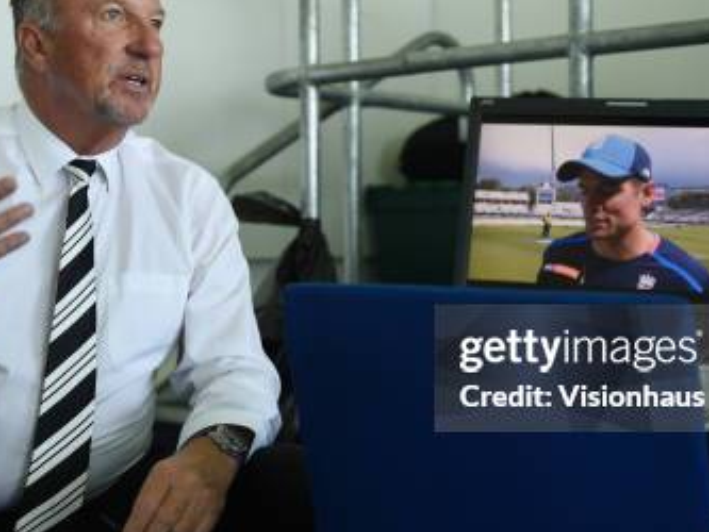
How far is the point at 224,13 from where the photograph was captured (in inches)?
130

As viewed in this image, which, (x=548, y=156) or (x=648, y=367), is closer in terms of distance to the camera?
(x=648, y=367)

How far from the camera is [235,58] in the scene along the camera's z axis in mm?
3323

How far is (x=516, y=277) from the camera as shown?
177 centimetres

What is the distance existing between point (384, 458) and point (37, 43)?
95cm

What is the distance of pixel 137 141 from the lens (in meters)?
1.77

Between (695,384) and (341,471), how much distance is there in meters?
0.34

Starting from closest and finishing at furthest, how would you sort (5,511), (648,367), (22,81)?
(648,367) → (5,511) → (22,81)

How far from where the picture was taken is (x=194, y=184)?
170 cm

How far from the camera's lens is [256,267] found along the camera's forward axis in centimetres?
316

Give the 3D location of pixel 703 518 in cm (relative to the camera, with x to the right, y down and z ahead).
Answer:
(27, 20, 94)

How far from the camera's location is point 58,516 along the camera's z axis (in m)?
1.40

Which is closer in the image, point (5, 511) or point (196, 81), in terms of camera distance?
point (5, 511)

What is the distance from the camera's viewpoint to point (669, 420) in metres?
0.92

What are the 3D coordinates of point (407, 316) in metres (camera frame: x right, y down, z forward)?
(0.04, 0.04, 0.98)

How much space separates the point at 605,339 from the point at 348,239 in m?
1.71

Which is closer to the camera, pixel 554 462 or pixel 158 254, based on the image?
pixel 554 462

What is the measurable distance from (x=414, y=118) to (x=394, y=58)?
1.64 metres

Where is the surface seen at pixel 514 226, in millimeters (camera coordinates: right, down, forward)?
(241, -60, 1778)

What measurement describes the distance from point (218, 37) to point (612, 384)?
251 centimetres

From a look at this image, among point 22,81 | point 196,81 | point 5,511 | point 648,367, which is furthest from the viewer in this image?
point 196,81

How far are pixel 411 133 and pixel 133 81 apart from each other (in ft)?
7.00

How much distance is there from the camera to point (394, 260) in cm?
345
